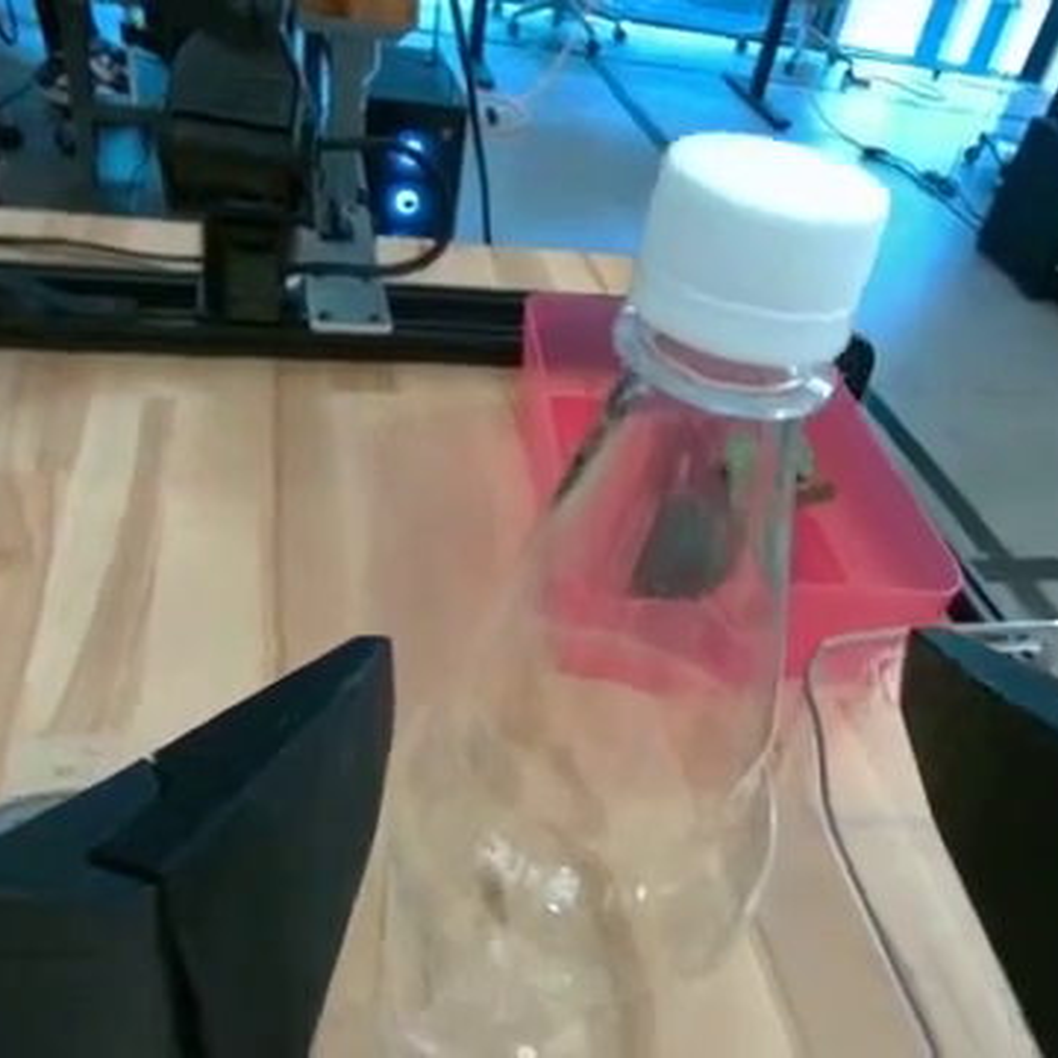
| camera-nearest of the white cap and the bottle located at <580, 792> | white cap |
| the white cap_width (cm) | 2.8 |
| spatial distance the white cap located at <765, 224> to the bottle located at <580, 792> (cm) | 11.0 |
